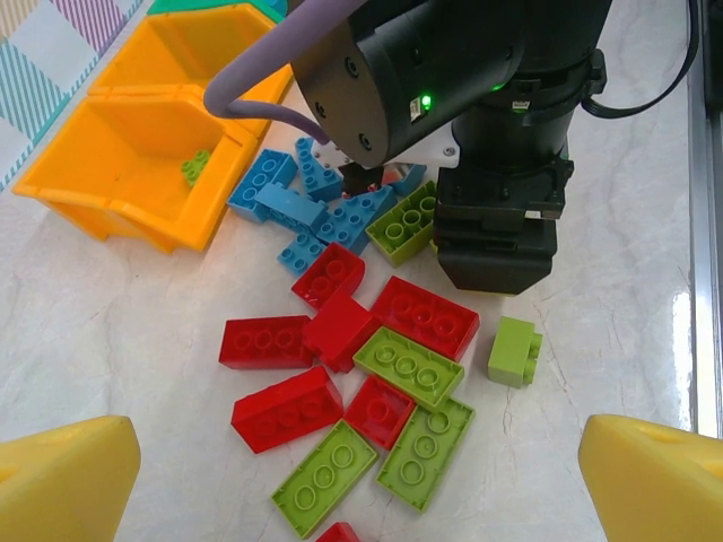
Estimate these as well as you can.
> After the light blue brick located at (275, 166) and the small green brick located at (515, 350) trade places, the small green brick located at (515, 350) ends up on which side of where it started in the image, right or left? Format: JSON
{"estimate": "left"}
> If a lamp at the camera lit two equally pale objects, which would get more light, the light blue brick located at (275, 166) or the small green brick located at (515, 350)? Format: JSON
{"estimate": "the small green brick"}
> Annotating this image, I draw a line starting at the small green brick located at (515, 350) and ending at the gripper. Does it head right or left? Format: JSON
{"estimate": "left"}
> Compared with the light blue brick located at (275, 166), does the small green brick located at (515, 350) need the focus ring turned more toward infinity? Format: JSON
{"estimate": "no"}
